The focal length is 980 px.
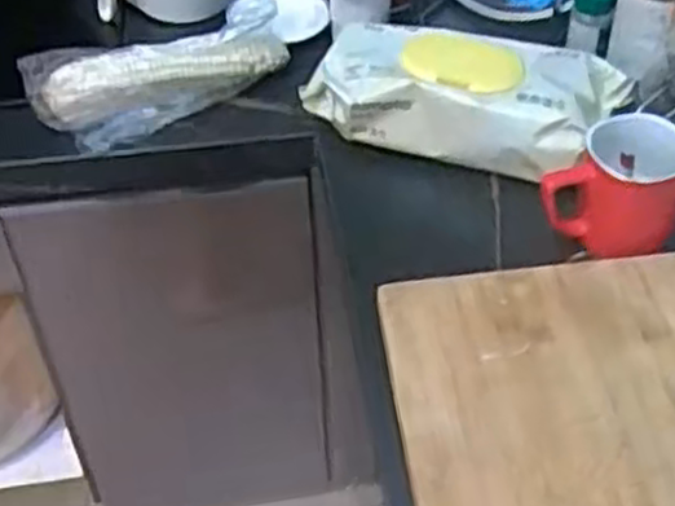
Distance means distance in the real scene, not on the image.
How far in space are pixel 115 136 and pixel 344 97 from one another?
0.203m

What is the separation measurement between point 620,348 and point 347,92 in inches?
11.55

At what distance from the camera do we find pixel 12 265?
3.207ft

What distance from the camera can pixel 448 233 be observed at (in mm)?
815

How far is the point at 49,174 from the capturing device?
2.756ft

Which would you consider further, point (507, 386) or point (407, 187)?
point (407, 187)

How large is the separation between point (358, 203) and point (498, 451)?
1.001 feet

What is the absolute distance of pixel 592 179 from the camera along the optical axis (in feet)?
2.277

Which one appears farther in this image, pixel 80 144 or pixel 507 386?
pixel 80 144

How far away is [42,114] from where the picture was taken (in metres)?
0.841

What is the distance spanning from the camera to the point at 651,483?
579 millimetres

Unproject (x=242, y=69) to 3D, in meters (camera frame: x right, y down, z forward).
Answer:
(-0.084, -0.164, 0.861)

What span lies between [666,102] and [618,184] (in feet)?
0.297

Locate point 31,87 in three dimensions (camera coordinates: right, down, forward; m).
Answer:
(-0.260, -0.142, 0.832)

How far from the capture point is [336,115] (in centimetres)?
79.3

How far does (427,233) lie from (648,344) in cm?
23.4

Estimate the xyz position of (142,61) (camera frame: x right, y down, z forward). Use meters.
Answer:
(-0.167, -0.165, 0.837)

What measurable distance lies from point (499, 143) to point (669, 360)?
215mm

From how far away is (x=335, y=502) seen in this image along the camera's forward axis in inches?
55.25

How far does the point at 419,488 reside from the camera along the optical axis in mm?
590
